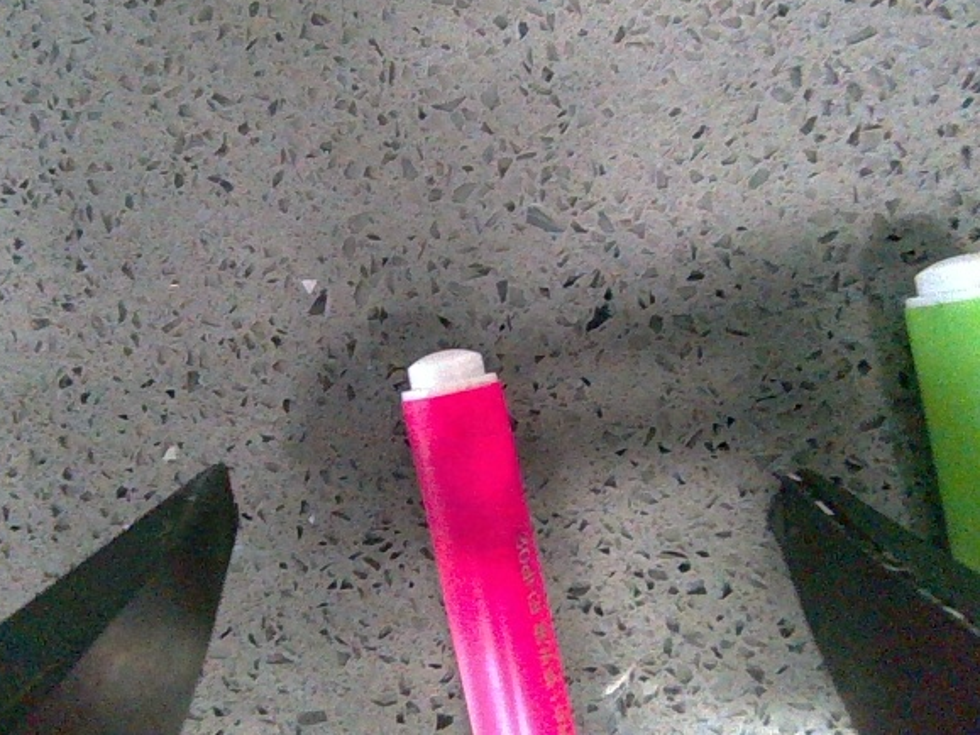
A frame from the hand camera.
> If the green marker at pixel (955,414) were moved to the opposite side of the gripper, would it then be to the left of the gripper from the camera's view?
yes
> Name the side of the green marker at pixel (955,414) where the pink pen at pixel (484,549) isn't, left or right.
right
